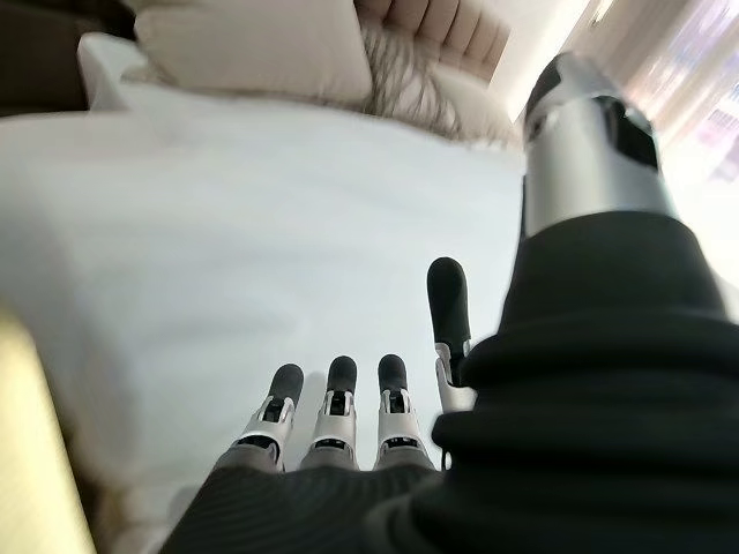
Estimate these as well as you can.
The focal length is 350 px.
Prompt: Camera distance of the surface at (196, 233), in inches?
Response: 10.6 in

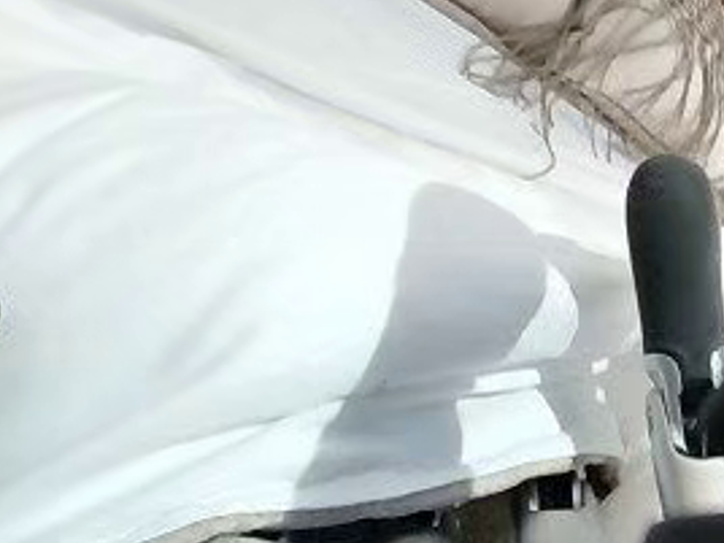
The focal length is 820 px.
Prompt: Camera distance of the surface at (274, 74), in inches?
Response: 24.5 in

